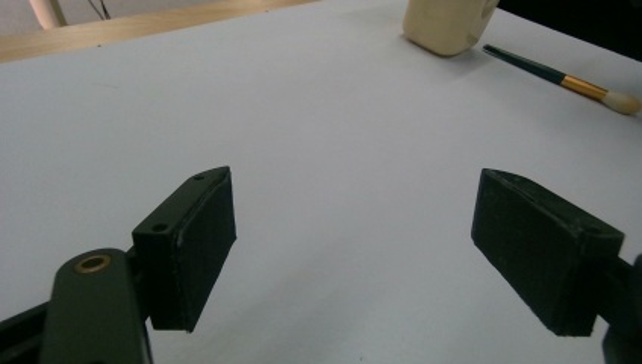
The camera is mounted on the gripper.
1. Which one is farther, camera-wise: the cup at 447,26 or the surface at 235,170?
In terms of distance to the camera, between the cup at 447,26 and the surface at 235,170 the larger belongs to the cup at 447,26.
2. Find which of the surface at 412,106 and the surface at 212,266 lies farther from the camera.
Seen from the camera, of the surface at 412,106 and the surface at 212,266 the further one is the surface at 412,106.
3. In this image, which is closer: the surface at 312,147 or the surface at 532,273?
Between the surface at 312,147 and the surface at 532,273, the one that comes first in depth is the surface at 532,273.
